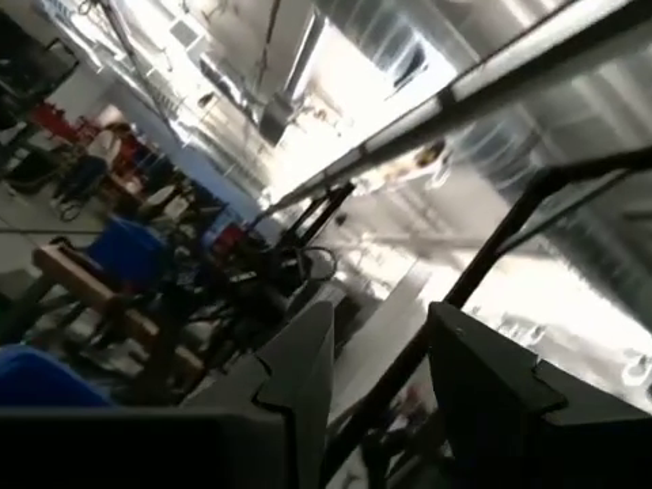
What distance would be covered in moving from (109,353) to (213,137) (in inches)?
130.87

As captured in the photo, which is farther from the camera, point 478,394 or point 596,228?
point 596,228

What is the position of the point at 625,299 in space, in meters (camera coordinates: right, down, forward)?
(1.950, 0.358, 2.745)

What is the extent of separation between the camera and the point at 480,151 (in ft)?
8.39

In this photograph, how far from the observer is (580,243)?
2633 millimetres

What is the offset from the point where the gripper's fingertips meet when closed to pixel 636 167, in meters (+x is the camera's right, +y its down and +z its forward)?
(0.516, -0.152, 0.614)

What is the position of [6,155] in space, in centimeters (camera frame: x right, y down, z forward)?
(-345.7, -96.3, 491.9)

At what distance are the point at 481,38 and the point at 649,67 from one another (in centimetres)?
80.1

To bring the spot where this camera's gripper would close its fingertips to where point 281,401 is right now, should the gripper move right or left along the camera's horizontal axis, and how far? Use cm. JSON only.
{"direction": "left", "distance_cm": 2.2}

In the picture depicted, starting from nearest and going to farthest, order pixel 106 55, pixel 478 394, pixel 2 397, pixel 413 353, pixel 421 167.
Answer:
pixel 478 394
pixel 2 397
pixel 413 353
pixel 421 167
pixel 106 55

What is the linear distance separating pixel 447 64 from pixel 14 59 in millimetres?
4814

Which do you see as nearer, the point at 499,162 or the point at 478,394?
the point at 478,394

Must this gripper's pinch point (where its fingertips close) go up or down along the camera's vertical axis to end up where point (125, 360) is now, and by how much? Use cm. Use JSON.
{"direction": "down", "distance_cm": 76.4}

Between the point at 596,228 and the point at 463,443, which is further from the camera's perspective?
the point at 596,228

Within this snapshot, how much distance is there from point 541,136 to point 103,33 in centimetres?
490.9

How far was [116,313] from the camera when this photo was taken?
177.2 centimetres

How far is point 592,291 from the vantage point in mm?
2844

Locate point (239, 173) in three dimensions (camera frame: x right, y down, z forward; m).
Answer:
(-1.090, -0.907, 5.681)

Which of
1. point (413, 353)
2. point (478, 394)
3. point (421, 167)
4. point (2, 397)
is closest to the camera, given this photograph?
point (478, 394)

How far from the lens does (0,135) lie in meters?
4.87

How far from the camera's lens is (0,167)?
16.109ft

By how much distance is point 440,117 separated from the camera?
6.391 feet

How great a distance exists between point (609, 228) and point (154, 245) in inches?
101.76

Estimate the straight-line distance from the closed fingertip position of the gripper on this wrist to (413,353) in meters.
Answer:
0.85

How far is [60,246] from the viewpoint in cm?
188.3

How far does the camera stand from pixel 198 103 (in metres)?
5.44

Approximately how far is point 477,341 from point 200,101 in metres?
5.85
